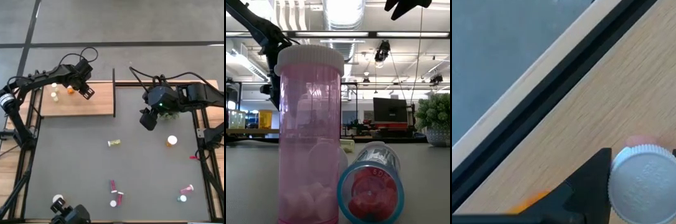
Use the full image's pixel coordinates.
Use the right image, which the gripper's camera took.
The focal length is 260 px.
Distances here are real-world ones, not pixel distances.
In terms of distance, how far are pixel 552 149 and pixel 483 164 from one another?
71 mm

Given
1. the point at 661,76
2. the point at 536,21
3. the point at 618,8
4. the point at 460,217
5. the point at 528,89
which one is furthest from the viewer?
the point at 536,21

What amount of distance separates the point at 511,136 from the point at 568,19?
3.249ft

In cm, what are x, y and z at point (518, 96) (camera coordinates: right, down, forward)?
(-3.3, -1.2, 20.8)

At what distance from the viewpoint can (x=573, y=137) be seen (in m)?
0.16

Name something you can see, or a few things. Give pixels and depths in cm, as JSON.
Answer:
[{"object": "white-capped bottle", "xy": [646, 187], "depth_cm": 8.2}]

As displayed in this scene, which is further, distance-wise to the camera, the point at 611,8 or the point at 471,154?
the point at 471,154

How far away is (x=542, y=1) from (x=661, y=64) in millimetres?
1113

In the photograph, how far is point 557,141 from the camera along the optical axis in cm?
16.1

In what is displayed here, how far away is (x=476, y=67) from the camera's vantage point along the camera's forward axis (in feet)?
4.16

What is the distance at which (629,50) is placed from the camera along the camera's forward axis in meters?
0.15

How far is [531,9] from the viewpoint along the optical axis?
3.839 feet

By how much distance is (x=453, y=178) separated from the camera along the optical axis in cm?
21.9

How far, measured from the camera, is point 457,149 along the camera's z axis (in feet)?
0.76

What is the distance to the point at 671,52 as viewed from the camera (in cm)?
13.7

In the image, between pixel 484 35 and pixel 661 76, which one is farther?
pixel 484 35

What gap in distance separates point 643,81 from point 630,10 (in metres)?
0.06

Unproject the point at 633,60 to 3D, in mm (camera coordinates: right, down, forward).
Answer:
(39, -29, 145)
